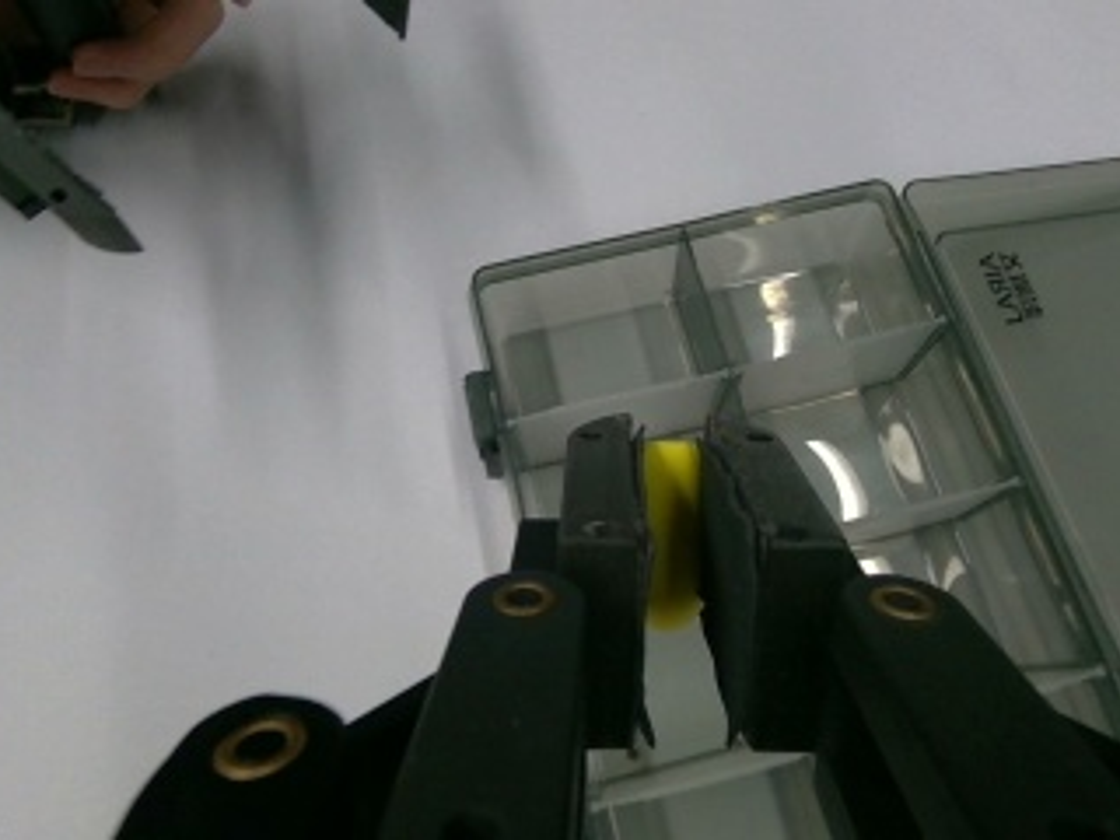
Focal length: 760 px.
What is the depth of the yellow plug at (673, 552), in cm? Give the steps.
Real span ≈ 2.3 cm
Opposite edges: (671, 438), (675, 627)
Span in the image = √((675 - 671)² + (627 - 438)²) = 189 px
Distance from the camera = focal length × real span / span in the image = 760 × 2.3 / 189 = 9.2 cm
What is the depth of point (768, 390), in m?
0.23
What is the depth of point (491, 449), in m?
0.22
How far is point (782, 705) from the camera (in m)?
0.07
